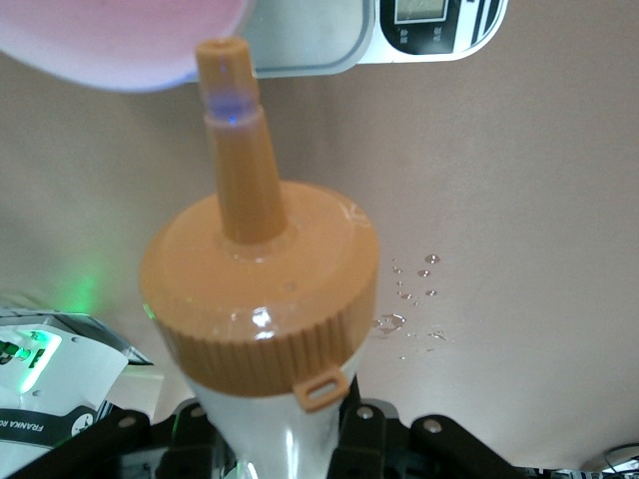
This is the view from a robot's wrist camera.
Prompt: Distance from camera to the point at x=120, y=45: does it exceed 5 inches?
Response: No

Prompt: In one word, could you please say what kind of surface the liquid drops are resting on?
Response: Tabletop

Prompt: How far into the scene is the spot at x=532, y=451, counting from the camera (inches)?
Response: 34.5

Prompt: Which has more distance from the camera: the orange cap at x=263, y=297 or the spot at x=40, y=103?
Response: spot at x=40, y=103

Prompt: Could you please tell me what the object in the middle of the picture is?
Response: It is a squeeze bottle with an orange nozzle cap.

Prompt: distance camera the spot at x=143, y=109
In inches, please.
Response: 9.6

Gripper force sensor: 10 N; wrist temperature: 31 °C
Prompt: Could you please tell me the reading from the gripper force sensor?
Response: The gripper force sensor reads 10 N.

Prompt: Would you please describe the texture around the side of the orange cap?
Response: The side of the cap has vertical ridges running around it.

